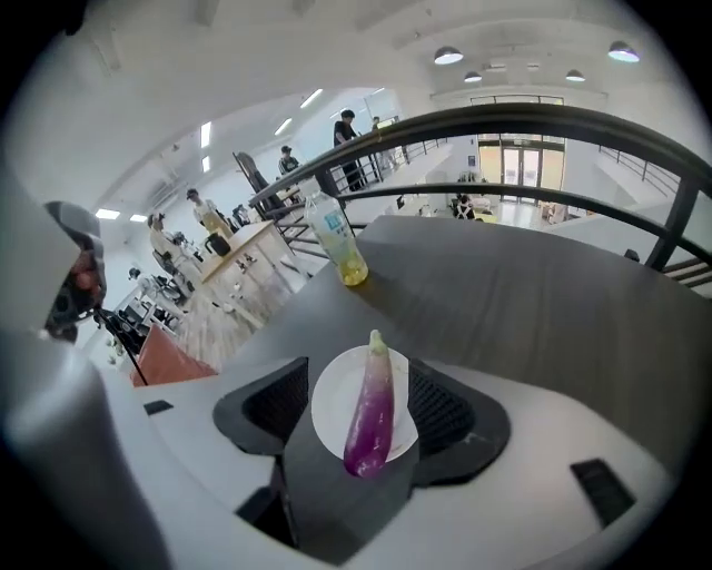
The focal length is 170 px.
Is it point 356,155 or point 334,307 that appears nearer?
point 334,307

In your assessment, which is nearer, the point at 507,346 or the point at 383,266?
the point at 507,346

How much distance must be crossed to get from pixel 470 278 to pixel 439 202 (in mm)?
6895

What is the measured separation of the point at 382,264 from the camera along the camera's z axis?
370mm

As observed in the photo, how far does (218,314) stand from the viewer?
2.357m

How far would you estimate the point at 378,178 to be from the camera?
3617 mm

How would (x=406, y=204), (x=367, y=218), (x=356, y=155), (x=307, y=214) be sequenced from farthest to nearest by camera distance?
(x=406, y=204), (x=367, y=218), (x=356, y=155), (x=307, y=214)

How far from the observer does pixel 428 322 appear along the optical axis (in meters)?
0.238

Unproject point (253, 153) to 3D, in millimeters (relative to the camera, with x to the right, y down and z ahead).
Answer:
(-3212, -4006, 4023)

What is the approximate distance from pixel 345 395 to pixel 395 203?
3.999 meters

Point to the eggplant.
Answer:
(373, 404)

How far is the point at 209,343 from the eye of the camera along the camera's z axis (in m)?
1.917

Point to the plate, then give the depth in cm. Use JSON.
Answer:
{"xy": [332, 413], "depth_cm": 18.5}

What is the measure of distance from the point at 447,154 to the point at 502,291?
666.2 cm

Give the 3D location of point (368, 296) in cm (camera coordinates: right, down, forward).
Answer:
(2.5, 3.0, 31.9)

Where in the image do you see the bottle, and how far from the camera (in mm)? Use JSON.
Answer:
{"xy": [340, 247], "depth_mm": 297}

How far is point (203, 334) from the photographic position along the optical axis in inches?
83.60

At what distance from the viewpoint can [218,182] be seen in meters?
4.027

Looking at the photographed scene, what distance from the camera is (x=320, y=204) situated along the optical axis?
25.5cm

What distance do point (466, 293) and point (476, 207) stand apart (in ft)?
20.249
